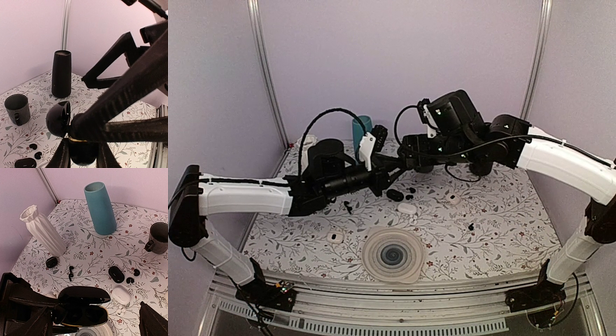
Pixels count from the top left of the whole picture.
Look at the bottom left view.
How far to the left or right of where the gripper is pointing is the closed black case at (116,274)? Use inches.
3.0 in to the right

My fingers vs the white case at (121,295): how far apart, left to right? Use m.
0.087 m to the right

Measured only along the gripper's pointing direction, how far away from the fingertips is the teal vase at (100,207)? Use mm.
355 mm

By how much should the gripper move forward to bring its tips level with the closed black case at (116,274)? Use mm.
259 mm

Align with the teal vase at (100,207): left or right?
right

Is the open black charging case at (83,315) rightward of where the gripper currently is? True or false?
false

